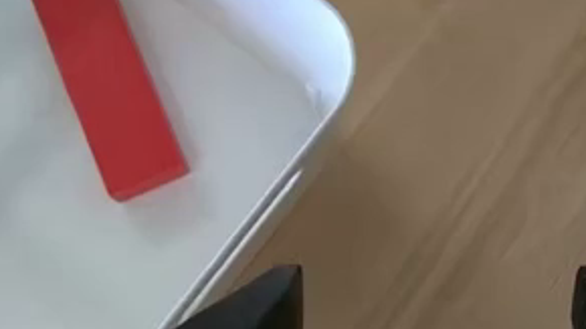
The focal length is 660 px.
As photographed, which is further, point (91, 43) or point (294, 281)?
point (91, 43)

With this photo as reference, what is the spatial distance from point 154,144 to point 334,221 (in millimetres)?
74

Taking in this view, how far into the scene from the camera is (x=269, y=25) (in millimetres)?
233

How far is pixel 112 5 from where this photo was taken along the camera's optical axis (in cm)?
26.9

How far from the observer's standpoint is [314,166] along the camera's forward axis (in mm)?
249

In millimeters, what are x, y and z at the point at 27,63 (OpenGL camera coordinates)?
(-105, 40, -280)

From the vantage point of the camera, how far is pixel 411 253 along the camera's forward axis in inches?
9.95

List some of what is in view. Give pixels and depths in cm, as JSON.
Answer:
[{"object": "red block", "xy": [104, 79], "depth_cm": 26.1}, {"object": "bin", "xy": [285, 39], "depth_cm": 23.3}]

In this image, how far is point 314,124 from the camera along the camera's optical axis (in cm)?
26.4

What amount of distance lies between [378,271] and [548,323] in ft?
0.227

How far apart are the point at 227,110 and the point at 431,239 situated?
0.315ft

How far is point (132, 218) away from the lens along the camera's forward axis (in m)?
0.262

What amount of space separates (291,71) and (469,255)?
3.94 inches

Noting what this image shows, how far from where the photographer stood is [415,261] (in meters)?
0.252

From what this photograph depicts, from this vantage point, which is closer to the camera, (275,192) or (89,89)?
(275,192)

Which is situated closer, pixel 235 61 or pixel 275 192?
pixel 275 192

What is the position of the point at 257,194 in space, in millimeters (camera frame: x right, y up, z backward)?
(-13, -12, -260)

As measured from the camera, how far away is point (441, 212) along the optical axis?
255 mm
